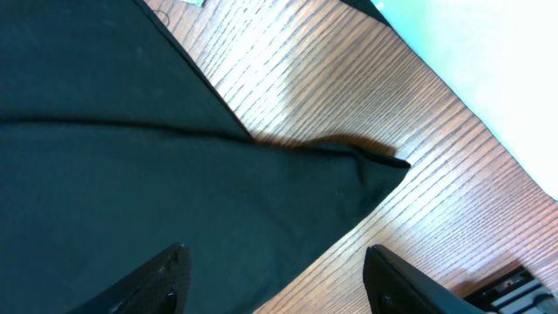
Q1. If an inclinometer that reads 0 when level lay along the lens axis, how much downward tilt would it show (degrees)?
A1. 68

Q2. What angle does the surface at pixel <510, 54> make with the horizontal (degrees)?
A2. 3

